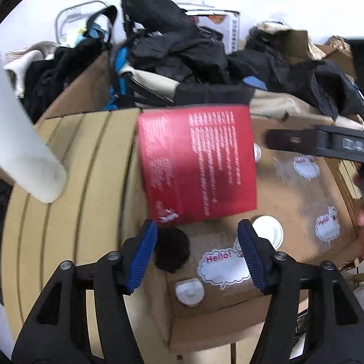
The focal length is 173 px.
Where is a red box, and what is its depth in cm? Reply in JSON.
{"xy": [197, 165], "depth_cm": 15.2}
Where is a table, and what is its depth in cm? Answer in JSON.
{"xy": [69, 224], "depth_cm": 16.7}
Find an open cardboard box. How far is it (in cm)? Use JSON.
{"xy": [295, 196], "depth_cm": 21.4}
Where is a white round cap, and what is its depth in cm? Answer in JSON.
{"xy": [269, 231], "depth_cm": 17.0}
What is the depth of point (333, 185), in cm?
23.1
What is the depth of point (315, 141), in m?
0.094
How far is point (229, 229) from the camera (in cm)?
18.4
